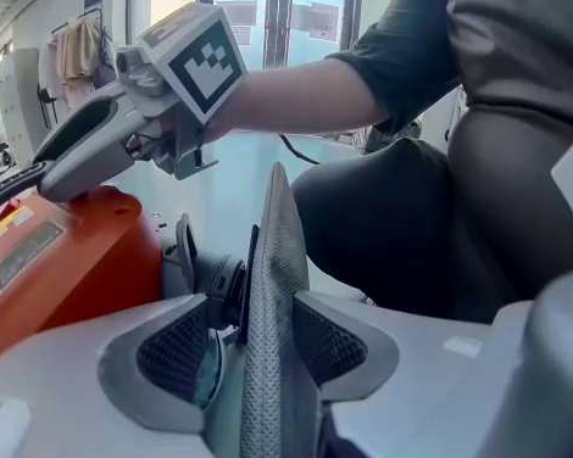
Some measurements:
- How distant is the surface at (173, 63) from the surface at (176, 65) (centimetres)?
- 0.2 centimetres.
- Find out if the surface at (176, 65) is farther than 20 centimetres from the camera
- No.
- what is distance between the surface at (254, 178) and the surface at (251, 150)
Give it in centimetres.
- 50.5 centimetres.
